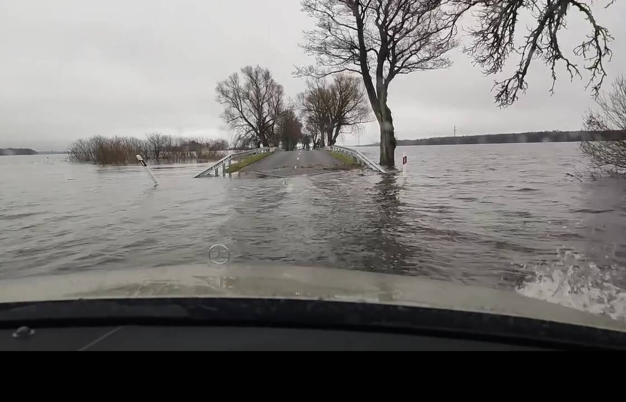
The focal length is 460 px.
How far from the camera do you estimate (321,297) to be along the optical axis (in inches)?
116

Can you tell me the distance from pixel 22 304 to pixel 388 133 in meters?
24.2

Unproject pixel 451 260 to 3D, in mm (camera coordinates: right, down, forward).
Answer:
(1845, 794, 6113)

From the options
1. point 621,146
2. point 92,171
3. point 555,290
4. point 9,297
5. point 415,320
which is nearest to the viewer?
point 415,320

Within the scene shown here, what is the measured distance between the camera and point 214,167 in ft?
75.5

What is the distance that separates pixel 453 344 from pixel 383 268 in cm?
342

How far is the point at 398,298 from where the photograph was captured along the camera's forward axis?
2.95 m

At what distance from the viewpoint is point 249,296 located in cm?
293

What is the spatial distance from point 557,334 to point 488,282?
2.88m

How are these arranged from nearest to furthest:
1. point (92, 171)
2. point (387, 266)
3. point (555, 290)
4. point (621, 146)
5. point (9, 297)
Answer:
1. point (9, 297)
2. point (555, 290)
3. point (387, 266)
4. point (621, 146)
5. point (92, 171)

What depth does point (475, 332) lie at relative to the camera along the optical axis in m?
2.34

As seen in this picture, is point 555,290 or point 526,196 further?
point 526,196

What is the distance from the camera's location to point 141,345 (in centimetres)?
232

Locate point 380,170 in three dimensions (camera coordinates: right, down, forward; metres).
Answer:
(3.32, -1.52, 22.39)

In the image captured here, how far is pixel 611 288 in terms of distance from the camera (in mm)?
4727

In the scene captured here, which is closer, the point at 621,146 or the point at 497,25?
the point at 497,25

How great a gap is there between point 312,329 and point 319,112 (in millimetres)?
68447

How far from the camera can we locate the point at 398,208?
10969 mm

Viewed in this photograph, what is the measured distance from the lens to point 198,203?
41.4 feet

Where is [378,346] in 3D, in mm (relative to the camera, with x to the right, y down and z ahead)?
(326, 722, 2273)

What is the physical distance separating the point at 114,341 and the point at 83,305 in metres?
0.52

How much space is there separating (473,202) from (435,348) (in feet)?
33.8

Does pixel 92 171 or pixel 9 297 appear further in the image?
pixel 92 171
